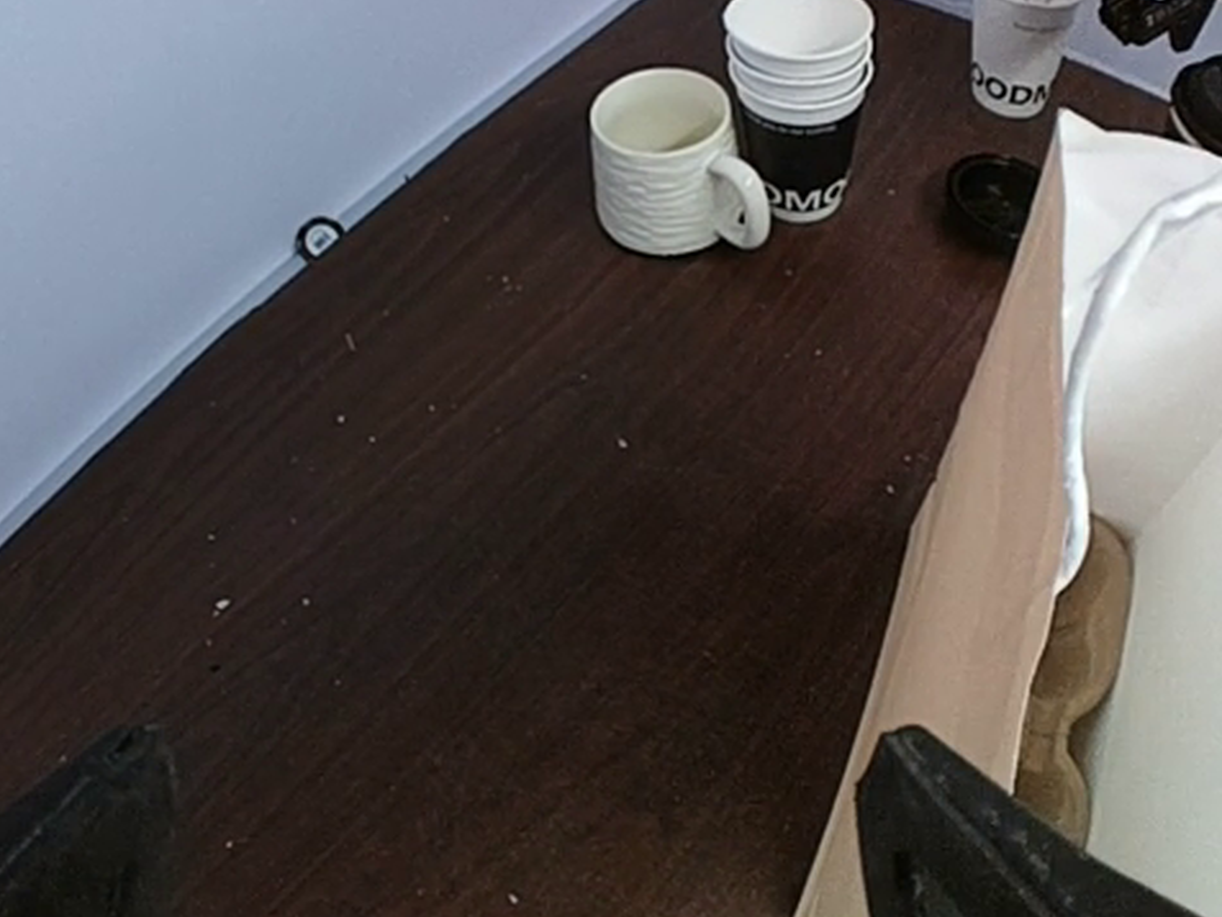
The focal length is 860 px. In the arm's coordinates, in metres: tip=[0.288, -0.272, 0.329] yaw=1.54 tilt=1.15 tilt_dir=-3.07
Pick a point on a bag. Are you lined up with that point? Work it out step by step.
Bag: at (1220, 422)
Spot straight below the gripper: (677, 907)
Error right in the picture ≈ 0.240 m
Error up in the picture ≈ 0.123 m
Picture right, in the arm's axes = (cos(yaw), sin(yaw)) = (cos(1.54), sin(1.54)) = (0.031, 1.000)
Picture up, in the arm's axes = (-sin(yaw), cos(yaw)) = (-1.000, 0.031)
Move = error right × picture right + error up × picture up = 0.240 × (0.031, 1.000) + 0.123 × (-1.000, 0.031) = (-0.116, 0.244) m
Goal = tip + move = (0.288, -0.272) + (-0.116, 0.244) = (0.172, -0.028) m
Distance to move = √((-0.116)² + 0.244²) = 0.270 m
Lined up (within 0.02 m)? 0.270 ≥ 0.02, so no
